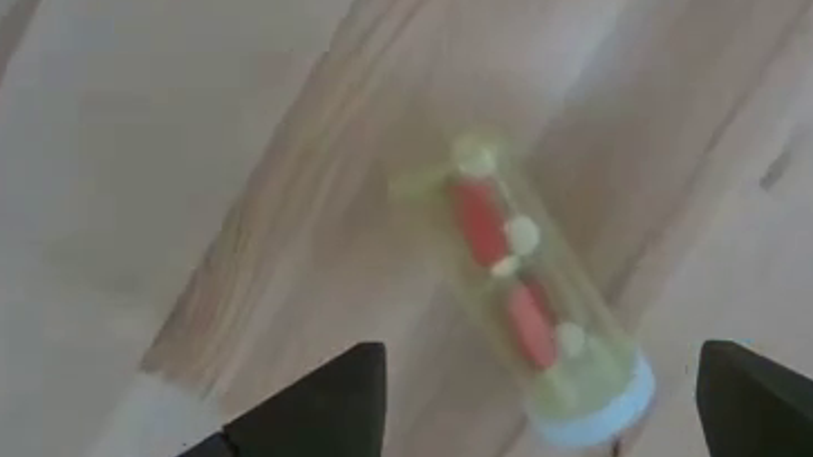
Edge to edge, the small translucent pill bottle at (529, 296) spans 2.4 centimeters.
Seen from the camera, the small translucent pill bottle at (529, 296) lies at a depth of 15.6 centimeters.
